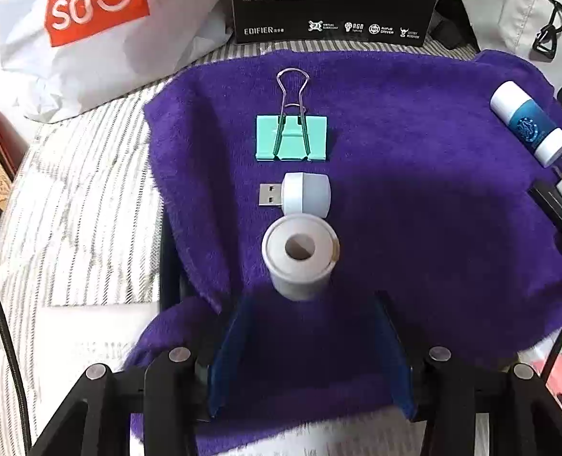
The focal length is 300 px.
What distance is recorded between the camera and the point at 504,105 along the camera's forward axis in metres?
0.177

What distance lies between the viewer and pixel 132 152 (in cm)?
19.4

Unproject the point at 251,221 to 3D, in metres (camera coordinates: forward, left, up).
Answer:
(0.155, 0.015, 0.004)

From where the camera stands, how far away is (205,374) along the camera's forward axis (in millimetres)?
72

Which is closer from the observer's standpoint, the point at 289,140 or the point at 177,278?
the point at 177,278

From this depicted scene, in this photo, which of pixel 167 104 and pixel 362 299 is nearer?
pixel 362 299

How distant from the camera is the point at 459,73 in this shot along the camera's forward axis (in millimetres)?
188

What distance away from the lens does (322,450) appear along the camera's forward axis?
103 mm

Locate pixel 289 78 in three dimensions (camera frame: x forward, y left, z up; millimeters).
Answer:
(186, -4, 104)

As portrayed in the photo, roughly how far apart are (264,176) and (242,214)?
28mm

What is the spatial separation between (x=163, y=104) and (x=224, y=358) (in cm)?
15.2

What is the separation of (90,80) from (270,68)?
0.158m

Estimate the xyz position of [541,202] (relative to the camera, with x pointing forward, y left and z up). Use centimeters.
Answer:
(14.7, -18.2, 1.7)

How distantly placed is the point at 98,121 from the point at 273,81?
16.3 cm

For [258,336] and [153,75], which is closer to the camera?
[258,336]

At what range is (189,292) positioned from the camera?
0.116 meters

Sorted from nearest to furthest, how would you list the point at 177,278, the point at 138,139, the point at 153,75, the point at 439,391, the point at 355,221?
the point at 439,391
the point at 177,278
the point at 355,221
the point at 138,139
the point at 153,75

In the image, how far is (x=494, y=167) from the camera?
168mm

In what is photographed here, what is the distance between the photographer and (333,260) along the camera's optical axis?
11.2cm

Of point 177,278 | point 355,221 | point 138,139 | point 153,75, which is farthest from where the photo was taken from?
point 153,75

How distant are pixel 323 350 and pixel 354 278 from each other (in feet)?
0.125

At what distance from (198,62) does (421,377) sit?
0.293 m

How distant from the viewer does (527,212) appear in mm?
149
